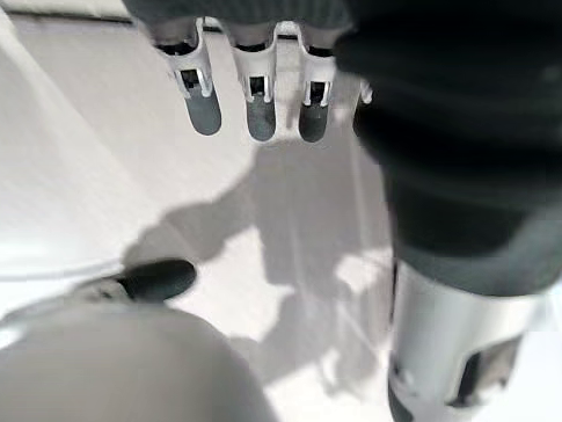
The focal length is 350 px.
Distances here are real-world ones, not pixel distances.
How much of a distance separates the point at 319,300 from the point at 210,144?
375 millimetres

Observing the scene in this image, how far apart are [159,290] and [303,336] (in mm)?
292

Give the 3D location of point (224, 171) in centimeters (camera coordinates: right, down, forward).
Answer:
(-10.9, -7.6, 68.2)

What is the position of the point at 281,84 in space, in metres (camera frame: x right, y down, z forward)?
(0.000, -0.263, 0.754)

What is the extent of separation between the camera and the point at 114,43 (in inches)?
25.22

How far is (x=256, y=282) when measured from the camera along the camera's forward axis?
26.41 inches

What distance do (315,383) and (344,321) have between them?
132mm

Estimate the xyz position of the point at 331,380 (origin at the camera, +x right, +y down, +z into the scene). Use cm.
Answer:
(10.1, 33.9, 69.1)

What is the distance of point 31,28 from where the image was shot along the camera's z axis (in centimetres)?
59.9

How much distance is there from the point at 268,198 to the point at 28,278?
416 mm

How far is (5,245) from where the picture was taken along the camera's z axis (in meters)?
0.539

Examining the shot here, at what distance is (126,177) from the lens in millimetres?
616

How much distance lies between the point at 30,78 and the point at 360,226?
646 millimetres

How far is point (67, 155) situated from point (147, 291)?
0.847 feet

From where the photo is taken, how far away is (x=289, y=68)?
0.763 m

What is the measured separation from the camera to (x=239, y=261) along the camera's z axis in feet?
2.182

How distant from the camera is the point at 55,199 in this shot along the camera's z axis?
573 mm

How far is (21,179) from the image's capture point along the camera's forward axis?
1.844ft
